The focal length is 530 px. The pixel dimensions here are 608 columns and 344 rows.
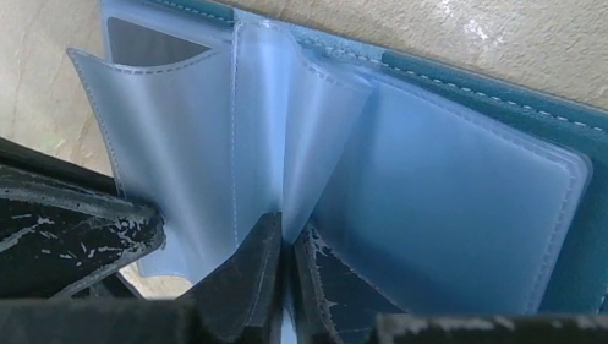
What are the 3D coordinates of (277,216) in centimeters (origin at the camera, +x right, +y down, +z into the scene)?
(-0.7, 1.1, 13.5)

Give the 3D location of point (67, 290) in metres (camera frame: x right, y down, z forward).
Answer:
(-0.061, 0.031, 0.138)

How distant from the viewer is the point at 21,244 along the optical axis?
0.124 m

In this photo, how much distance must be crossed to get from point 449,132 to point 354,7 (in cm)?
3.4

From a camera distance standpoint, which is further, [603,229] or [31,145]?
[31,145]

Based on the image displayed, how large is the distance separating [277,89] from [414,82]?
3.4 centimetres

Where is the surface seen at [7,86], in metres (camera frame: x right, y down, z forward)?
(-0.137, -0.040, 0.241)

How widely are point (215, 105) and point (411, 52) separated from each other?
0.057 metres

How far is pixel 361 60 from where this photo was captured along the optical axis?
117mm

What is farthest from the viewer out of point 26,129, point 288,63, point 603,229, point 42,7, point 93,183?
point 26,129

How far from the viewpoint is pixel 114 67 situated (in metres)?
0.156

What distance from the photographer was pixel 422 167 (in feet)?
0.373

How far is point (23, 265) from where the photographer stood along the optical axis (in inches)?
5.00

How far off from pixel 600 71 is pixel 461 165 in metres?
0.030

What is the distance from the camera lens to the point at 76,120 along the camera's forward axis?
8.39 inches

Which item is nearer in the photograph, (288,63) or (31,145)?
(288,63)

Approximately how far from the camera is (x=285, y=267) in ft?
0.413

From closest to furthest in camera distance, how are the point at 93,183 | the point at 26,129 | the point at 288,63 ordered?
the point at 288,63 < the point at 93,183 < the point at 26,129

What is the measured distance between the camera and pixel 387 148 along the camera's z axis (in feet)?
0.385

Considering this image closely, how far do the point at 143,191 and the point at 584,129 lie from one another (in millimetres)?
117

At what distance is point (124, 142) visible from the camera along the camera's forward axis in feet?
0.522

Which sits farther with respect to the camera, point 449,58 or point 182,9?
point 182,9

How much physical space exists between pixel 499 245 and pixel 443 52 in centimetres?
4.1
